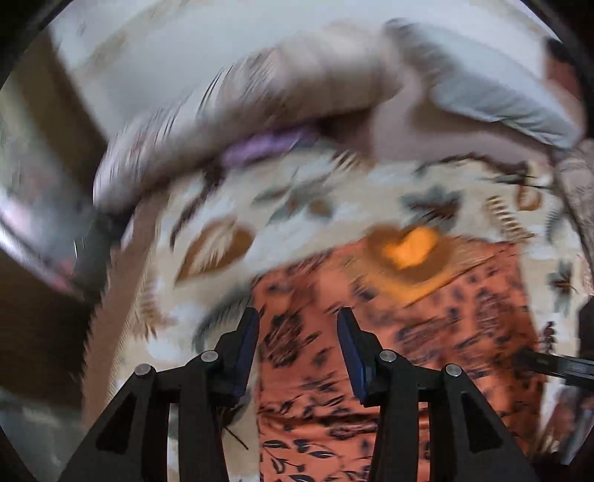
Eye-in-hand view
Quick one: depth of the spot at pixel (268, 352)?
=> Roughly 273 millimeters
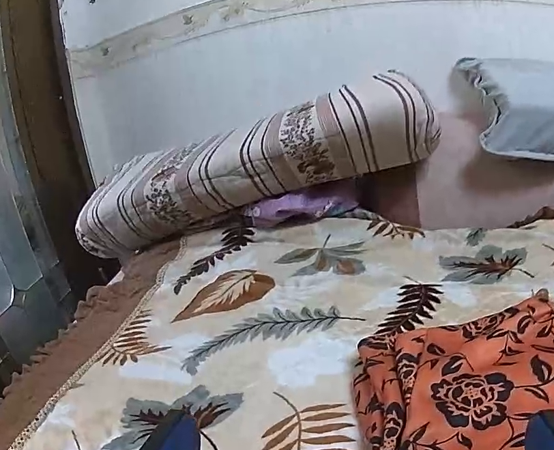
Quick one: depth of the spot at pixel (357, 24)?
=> Roughly 979 millimeters
